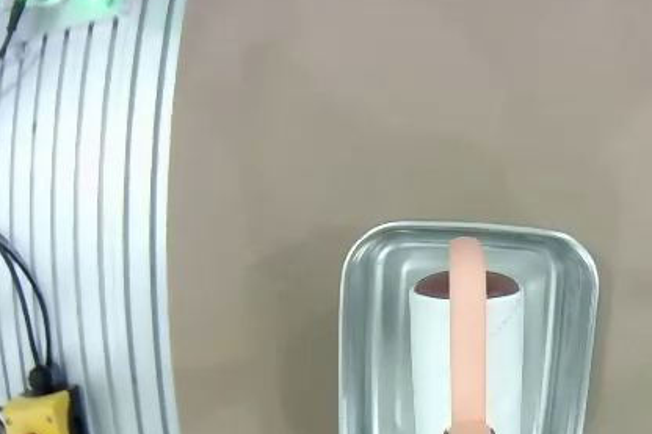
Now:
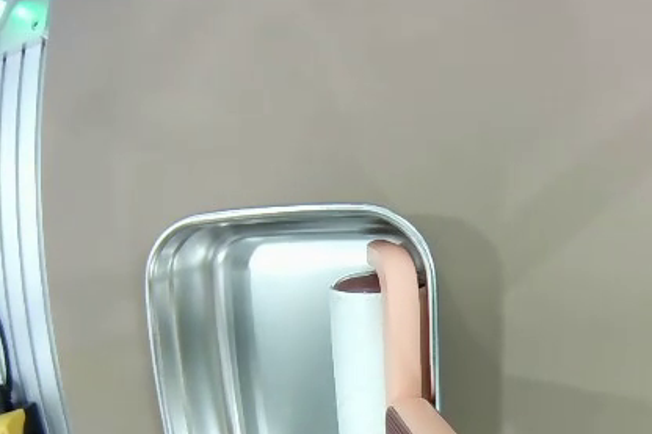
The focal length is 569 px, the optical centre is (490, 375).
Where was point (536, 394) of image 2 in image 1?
[632, 386]
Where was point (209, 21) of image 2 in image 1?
[376, 37]
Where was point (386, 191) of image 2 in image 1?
[532, 215]
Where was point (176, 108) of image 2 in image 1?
[338, 114]
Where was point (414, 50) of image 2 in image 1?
[564, 101]
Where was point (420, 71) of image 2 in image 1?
[568, 119]
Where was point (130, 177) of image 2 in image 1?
[283, 171]
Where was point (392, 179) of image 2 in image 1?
[539, 206]
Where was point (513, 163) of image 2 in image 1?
[633, 204]
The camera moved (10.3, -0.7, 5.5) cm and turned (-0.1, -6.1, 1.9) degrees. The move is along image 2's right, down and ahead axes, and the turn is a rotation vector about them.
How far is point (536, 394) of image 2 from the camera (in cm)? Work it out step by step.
In image 1: (632, 386)
Lens distortion: small
Corrected for the turn = (632, 386) rotated by (0.1, 6.1, -1.9) degrees = (699, 379)
Disparity in x = 699 − 536 = 163 px
Pixels from centre = 699 − 490 = 209 px
Depth = (focal length × move right − pixels from centre × move ahead) / disparity = (569 × 10.3 − 209 × 5.5) / 163 = (5860.7 − 1149.5) / 163 = 4711.2 / 163 = 28.9 cm
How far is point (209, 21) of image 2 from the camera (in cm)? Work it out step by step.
In image 1: (376, 37)
Lens distortion: too large to triangulate
Estimated depth ≈ 22.6 cm
